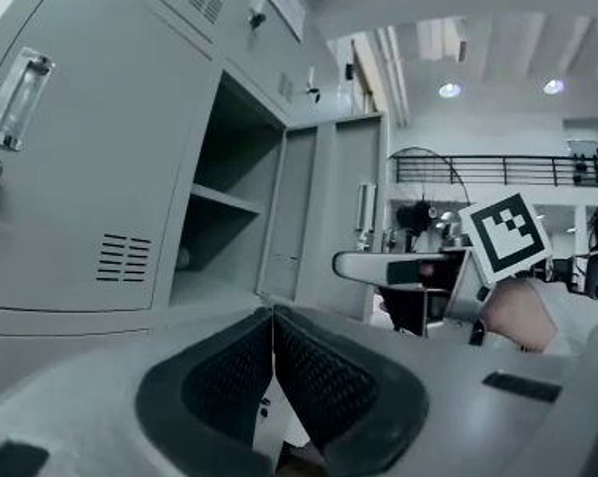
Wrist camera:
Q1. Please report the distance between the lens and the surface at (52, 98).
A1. The surface at (52, 98) sits about 5.6 in away.

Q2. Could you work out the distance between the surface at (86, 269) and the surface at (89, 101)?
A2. My estimate is 7.8 in.

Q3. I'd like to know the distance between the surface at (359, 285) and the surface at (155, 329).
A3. Estimated: 13.7 in.

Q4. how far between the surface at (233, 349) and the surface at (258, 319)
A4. Looks like 0.9 in.

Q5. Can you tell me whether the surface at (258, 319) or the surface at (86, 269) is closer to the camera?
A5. The surface at (258, 319), I think.

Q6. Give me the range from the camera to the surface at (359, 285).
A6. I'd say 17.5 in.

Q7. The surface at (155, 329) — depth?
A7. 12.6 in, roughly.

